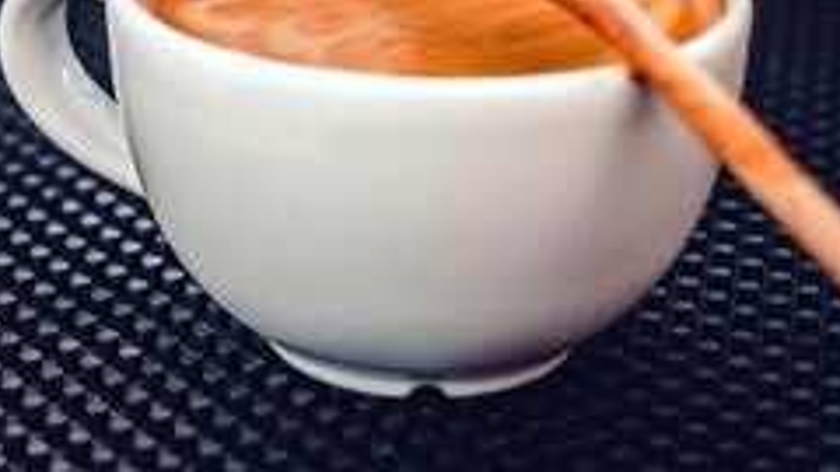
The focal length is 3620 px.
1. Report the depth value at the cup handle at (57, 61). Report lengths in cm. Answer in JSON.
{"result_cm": 57.9}
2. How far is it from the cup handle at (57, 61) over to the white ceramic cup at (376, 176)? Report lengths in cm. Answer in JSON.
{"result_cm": 8.5}
